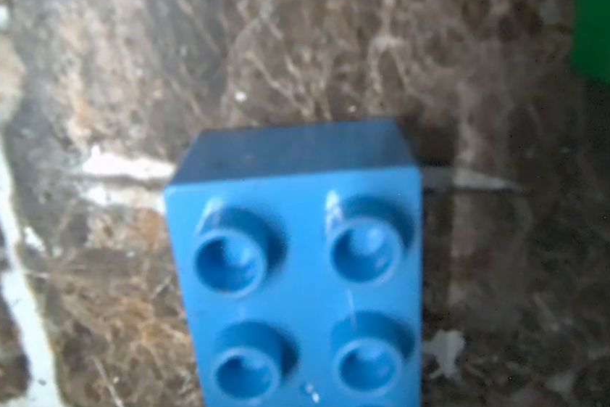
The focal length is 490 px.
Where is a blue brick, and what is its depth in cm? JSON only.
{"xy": [293, 208], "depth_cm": 6.1}
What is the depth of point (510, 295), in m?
0.088
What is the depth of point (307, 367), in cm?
7.0
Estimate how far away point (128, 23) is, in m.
0.071
